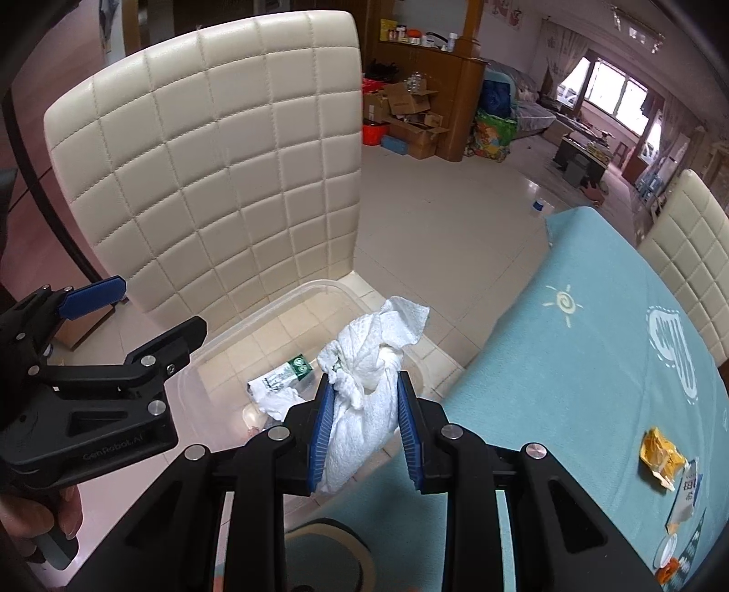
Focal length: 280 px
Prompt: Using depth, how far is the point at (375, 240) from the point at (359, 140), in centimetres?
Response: 98.3 centimetres

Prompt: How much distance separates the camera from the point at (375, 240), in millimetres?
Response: 1323 millimetres

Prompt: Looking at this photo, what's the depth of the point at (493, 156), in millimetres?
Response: 1983 millimetres

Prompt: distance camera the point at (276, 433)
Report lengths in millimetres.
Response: 77 millimetres

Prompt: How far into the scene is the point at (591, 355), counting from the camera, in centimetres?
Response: 17.6 centimetres

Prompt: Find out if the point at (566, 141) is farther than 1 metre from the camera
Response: Yes

